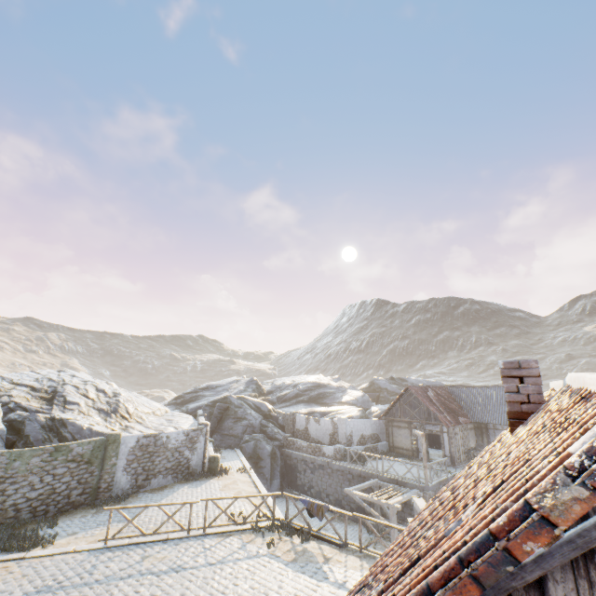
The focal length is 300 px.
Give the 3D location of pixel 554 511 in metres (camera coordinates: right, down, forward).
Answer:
(1.04, 0.87, 1.21)

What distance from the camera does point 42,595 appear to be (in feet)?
27.8

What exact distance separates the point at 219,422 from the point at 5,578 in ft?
70.2

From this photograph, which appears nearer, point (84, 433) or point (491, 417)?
point (84, 433)

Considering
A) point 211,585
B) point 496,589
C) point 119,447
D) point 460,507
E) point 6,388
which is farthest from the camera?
point 6,388

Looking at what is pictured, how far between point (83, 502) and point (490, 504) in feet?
62.8

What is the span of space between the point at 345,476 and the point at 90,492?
16440 millimetres

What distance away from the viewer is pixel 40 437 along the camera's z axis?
15.7 metres

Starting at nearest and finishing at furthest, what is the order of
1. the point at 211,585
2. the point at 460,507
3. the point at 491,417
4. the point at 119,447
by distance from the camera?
the point at 460,507 → the point at 211,585 → the point at 119,447 → the point at 491,417

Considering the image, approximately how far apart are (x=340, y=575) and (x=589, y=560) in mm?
11082

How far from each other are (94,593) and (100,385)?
20456mm

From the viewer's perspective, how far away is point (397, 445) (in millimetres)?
26266

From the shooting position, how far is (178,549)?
1091 cm

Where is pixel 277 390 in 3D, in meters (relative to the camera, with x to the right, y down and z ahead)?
(-2.95, 13.04, 41.94)

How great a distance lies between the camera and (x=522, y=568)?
1.68 metres

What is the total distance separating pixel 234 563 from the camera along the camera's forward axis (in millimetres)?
10133

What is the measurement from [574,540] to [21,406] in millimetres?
25775

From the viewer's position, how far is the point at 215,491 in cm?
1681

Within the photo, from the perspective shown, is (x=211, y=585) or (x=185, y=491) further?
(x=185, y=491)

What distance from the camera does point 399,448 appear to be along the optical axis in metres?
26.0

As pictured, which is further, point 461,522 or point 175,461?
point 175,461

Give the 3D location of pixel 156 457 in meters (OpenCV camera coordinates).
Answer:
(-8.28, 9.37, 17.48)

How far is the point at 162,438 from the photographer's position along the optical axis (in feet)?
58.8
